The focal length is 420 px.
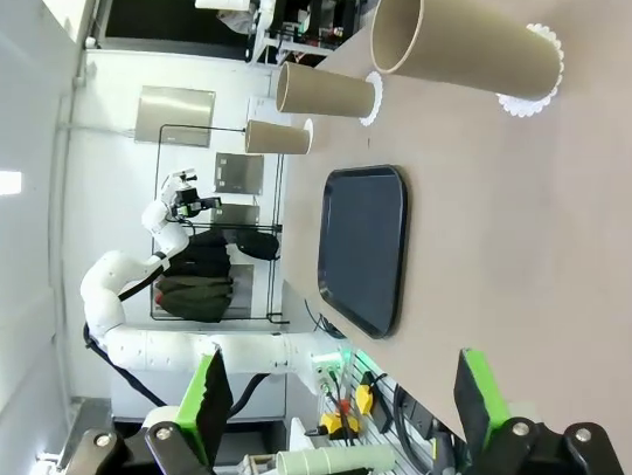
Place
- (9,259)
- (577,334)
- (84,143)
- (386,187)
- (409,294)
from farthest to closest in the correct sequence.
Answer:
(84,143)
(9,259)
(386,187)
(409,294)
(577,334)

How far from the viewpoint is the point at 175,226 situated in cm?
126.7

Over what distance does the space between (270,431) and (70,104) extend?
4589 millimetres

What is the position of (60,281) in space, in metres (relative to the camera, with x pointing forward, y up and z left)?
(3.881, -0.455, 2.704)

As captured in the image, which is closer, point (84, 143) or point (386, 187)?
point (386, 187)

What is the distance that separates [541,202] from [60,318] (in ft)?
15.62

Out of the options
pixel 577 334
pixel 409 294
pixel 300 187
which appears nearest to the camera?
pixel 577 334

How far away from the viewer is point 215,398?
11.7 centimetres

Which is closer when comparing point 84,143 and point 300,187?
point 300,187

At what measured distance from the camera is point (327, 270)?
88.0 centimetres

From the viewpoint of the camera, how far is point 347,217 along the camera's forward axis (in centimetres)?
79.0

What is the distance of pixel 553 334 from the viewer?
12.72 inches

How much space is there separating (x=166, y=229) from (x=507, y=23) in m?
1.16

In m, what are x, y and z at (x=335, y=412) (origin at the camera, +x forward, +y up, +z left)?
(1.051, -0.461, -0.050)

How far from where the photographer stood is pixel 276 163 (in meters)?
4.50

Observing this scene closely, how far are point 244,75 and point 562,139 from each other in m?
4.48

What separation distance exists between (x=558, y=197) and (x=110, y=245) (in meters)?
4.56

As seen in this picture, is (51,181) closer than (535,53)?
No

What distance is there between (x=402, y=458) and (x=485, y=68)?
31.58 inches

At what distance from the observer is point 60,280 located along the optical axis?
3932 millimetres

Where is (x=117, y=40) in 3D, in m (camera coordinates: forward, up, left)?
(4.016, 2.198, 2.238)

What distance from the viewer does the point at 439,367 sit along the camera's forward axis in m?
0.48

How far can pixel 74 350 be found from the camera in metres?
4.18
